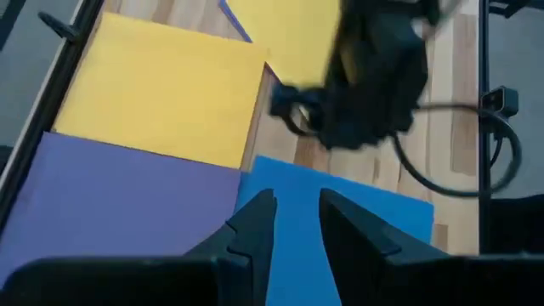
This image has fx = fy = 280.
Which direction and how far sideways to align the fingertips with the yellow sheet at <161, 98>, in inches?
Left: 8.0 in
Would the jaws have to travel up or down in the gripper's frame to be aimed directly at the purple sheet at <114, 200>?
Down
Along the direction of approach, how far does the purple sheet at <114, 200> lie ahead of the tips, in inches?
10.9 in
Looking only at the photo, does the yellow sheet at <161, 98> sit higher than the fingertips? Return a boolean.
True
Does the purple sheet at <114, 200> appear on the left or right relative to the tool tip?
Left
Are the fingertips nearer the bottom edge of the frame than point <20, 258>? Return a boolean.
False
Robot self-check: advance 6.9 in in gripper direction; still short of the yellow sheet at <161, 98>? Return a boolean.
True
